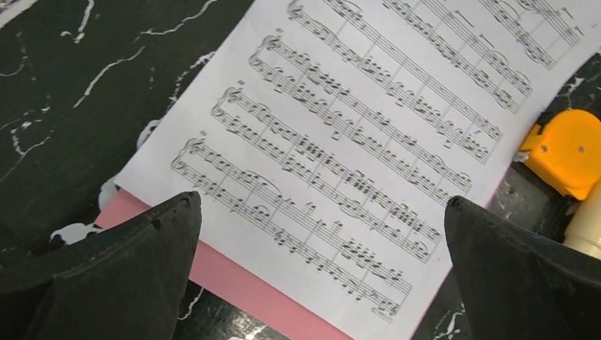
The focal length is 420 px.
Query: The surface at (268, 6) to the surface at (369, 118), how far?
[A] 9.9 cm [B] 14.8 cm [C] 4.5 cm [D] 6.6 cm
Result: A
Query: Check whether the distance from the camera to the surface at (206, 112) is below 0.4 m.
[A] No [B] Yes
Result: B
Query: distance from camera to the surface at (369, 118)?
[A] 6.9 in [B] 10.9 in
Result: B
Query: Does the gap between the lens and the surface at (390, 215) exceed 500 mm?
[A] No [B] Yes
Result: A
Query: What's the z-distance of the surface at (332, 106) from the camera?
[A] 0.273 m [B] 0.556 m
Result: A
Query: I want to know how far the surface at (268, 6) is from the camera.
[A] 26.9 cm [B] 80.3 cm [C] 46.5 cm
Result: A
